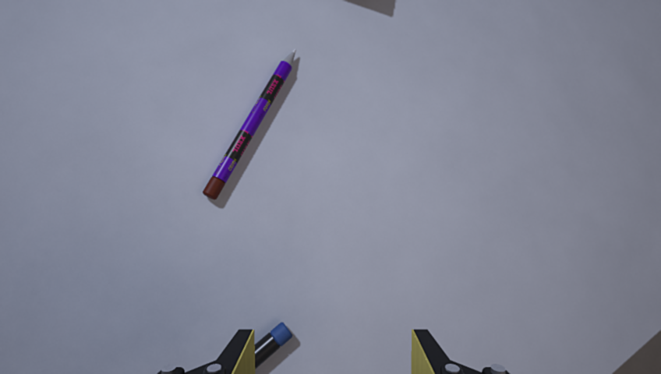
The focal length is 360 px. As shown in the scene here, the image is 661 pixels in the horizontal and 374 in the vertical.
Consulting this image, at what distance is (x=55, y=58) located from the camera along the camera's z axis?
254 millimetres

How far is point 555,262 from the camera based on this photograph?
0.295 meters

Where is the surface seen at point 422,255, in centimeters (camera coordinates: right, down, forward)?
(7.0, 5.2, 27.3)

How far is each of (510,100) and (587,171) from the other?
0.094 m

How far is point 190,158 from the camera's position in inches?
10.07

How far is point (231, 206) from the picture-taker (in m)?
0.253

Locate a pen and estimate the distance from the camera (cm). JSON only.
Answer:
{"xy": [249, 128], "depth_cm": 25.9}

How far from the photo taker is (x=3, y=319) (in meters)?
0.210

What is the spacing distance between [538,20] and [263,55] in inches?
11.09

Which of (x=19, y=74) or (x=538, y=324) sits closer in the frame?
(x=19, y=74)

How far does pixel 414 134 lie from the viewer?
298mm

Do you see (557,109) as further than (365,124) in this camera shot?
Yes

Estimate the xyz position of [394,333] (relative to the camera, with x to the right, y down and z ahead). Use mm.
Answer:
(45, 104, 254)

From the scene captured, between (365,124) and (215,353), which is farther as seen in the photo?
(365,124)

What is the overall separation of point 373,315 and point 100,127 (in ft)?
0.764

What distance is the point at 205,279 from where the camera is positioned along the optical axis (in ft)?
0.780

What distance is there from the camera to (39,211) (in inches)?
8.97

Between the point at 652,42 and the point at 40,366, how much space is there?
0.609 metres
